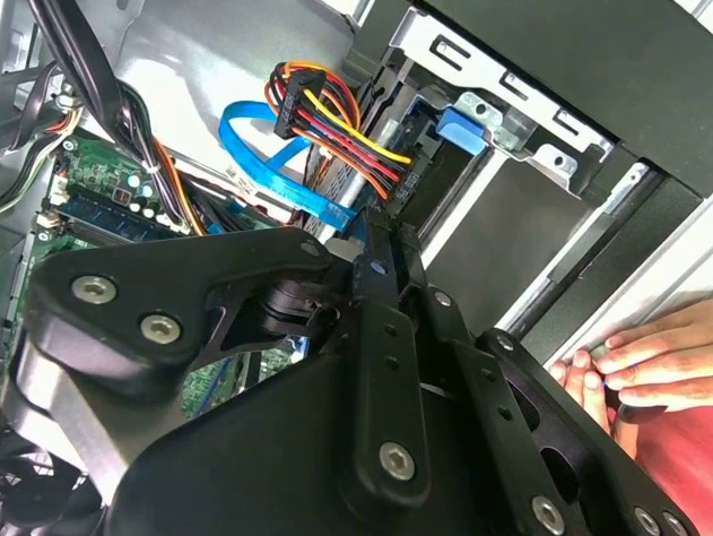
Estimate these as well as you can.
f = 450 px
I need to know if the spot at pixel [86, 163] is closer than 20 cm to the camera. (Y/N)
N

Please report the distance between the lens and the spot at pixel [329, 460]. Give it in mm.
Approx. 69 mm

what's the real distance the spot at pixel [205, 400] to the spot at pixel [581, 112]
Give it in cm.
Approx. 36.7 cm

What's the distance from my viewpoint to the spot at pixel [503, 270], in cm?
Approx. 22.4 cm

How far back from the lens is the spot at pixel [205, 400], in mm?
Approx. 395 mm

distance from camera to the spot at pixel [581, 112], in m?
Approx. 0.138 m

